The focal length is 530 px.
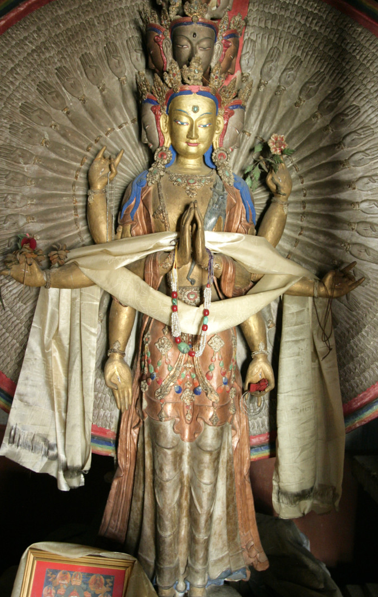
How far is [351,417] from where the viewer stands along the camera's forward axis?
8.05 feet

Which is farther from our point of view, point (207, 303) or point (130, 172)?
point (130, 172)

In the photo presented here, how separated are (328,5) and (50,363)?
6.57ft

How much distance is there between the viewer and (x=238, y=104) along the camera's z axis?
7.69 ft

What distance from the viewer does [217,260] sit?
7.40 ft

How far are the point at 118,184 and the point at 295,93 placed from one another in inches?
36.5

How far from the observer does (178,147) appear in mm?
2284

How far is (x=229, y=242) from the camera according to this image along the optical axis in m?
2.19

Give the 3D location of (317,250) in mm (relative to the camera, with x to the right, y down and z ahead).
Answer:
(613, -229, 2525)

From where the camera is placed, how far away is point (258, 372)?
2391 mm

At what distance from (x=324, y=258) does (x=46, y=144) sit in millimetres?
1386

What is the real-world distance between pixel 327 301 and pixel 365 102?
898 millimetres

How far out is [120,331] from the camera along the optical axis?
2.41 metres

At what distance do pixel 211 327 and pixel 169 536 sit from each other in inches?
34.9

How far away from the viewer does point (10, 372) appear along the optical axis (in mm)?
2466

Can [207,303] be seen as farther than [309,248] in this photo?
No

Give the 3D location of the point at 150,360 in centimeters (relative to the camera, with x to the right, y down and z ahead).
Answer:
(-16, 26, 227)

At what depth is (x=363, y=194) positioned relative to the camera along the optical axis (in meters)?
2.39

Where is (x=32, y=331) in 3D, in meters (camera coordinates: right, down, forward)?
(-0.70, 0.15, 2.41)

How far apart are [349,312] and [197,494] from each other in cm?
107
